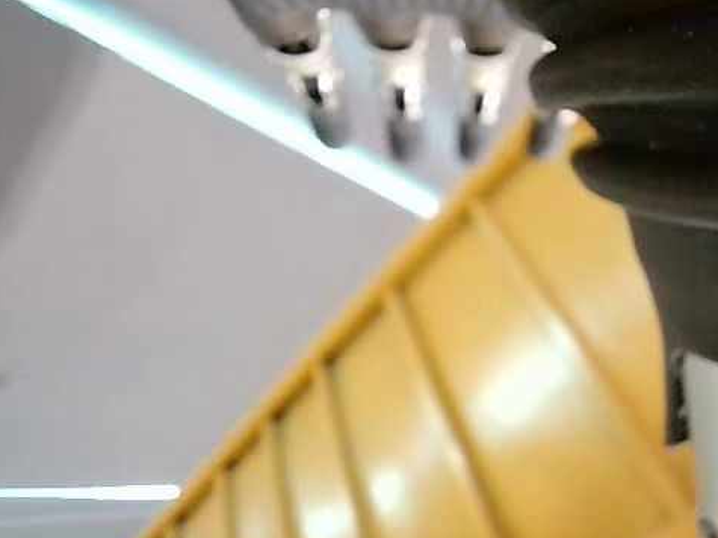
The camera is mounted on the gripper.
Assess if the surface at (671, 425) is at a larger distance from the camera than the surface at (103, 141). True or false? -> false
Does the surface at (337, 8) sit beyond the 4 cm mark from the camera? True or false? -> true
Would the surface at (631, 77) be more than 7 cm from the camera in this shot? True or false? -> false
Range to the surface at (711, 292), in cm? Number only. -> 6.3
